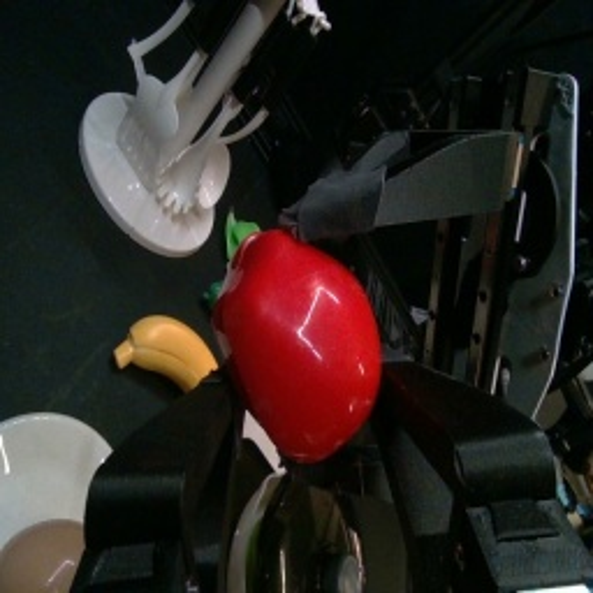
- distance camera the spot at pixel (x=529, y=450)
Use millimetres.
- Close to 72 mm.
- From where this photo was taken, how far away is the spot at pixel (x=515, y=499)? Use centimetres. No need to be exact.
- I'd estimate 7 cm.
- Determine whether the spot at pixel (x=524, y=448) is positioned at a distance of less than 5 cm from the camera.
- No
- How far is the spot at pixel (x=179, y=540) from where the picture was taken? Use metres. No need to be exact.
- The depth is 0.07 m.
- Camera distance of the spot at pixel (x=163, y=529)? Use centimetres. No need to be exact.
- Depth: 7 cm.
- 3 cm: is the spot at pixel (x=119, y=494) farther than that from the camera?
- Yes
